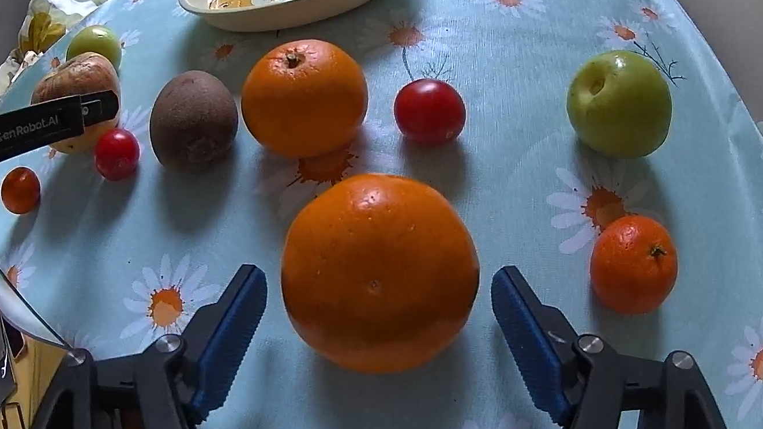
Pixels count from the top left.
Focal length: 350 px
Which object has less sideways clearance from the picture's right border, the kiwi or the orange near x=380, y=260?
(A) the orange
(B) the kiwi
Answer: (A)
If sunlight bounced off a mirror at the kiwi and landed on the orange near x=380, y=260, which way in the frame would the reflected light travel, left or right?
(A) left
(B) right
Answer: (B)
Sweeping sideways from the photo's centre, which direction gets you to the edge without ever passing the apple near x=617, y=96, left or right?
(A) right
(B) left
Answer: (B)
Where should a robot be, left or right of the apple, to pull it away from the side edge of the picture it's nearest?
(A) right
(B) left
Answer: (B)
